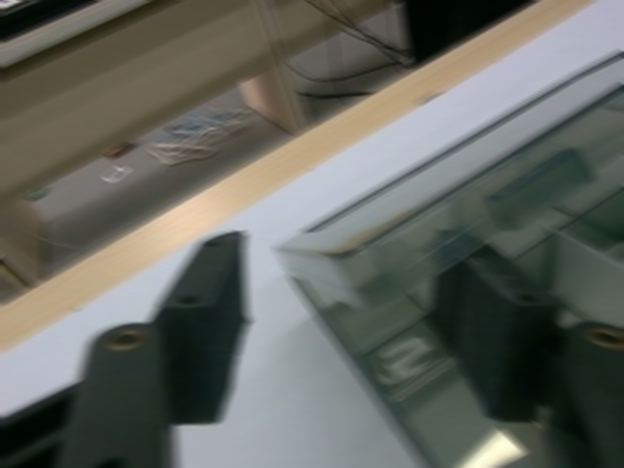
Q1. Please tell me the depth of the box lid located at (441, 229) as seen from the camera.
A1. I'd say 8.0 cm.

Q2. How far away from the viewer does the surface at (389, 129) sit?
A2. 35.1 cm from the camera.

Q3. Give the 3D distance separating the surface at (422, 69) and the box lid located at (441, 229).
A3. Best guess: 43.1 cm.

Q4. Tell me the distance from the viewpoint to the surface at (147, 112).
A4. The depth is 147.6 cm.

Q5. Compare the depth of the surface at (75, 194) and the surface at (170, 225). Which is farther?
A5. The farther one is the surface at (75, 194).

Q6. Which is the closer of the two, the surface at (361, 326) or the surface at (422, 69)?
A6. The surface at (361, 326) sits closer.

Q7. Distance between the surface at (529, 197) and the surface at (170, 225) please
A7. The distance is about 34.5 cm.

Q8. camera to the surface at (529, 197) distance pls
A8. Its depth is about 8.3 cm.

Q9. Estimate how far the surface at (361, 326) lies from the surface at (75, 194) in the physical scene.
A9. My estimate is 225.2 cm.

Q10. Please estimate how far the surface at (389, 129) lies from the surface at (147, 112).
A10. My estimate is 134.0 cm.

